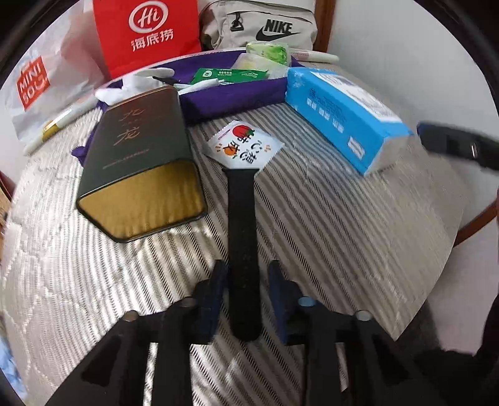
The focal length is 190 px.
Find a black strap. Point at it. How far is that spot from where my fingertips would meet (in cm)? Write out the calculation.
Where the fingertips would meet: at (246, 266), depth ≈ 13.1 cm
Black strap: at (245, 310), depth ≈ 11.2 cm
Ahead = object depth - fingertip depth = 11.2 - 13.1 = -1.9 cm
Right of the fingertips ≈ 0.0 cm
Down from the fingertips ≈ 2.5 cm
Straight-line distance = sqrt(ahead^2 + right^2 + down^2) = sqrt((-1.9)^2 + 0.0^2 + 2.5^2) = 3.1 cm
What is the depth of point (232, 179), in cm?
16.2
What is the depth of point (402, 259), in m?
0.132
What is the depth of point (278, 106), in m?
0.231
